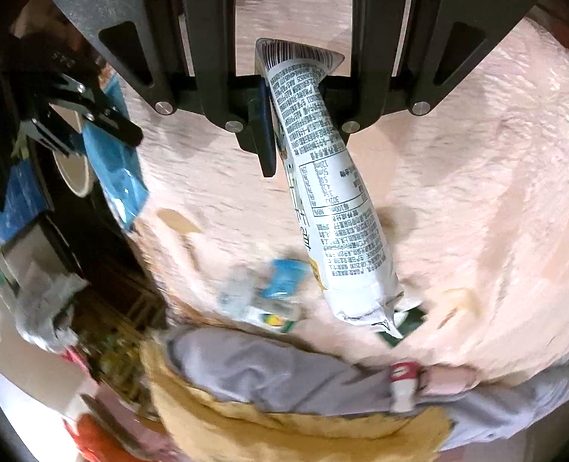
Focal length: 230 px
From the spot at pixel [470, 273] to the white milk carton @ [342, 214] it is 25 cm.
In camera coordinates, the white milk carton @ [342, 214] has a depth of 6 cm.
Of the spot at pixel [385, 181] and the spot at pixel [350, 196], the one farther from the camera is the spot at pixel [385, 181].
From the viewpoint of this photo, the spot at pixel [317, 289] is 29 cm away.
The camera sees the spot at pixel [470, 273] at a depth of 20 cm.
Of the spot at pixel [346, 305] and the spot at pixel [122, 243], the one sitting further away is the spot at pixel [122, 243].
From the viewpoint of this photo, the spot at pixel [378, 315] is 7 cm away.
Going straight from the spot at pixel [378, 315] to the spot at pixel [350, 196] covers 4 cm.
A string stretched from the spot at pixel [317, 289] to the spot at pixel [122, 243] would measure 145 cm.
